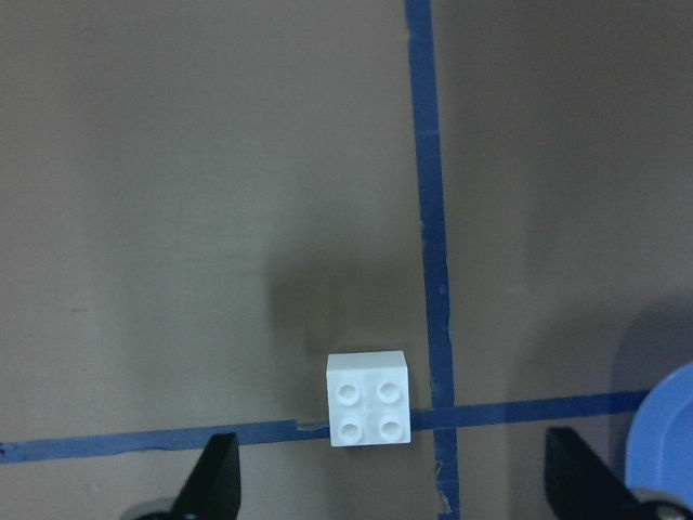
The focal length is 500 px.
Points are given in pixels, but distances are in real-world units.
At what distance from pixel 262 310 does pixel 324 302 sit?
0.026 meters

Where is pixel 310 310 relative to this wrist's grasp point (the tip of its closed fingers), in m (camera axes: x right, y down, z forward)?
(-0.029, -0.037, 0.050)

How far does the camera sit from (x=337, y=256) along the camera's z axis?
206mm

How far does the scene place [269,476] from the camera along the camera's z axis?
0.733 ft

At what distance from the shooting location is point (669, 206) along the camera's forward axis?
0.202 metres

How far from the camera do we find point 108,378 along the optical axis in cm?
21.5

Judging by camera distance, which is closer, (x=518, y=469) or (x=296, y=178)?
(x=296, y=178)

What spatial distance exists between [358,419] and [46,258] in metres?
0.144

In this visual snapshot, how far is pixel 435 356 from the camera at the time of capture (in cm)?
21.3

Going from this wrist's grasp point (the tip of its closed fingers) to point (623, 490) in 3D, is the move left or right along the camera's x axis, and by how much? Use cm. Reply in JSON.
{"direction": "right", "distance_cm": 4.8}

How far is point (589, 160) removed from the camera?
19.9 centimetres

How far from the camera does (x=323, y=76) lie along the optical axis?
194 mm

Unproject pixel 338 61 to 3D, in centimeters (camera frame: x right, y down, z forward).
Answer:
(-0.4, -7.7, 19.3)

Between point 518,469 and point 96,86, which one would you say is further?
point 518,469

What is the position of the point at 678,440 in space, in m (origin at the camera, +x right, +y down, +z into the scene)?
(0.142, 0.077, 0.215)

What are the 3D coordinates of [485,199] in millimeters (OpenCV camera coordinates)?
(55, -25, 202)

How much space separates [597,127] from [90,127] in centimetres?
19.9

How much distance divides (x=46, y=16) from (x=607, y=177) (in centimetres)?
22.7

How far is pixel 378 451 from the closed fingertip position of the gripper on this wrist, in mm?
66

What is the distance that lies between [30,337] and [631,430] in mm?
242

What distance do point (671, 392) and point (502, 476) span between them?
8.0 centimetres

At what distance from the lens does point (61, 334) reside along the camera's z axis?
0.694ft

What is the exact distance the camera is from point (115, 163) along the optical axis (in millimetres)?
199

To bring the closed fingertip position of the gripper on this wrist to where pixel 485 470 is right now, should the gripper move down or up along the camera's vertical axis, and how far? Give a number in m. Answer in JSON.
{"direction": "down", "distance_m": 0.035}
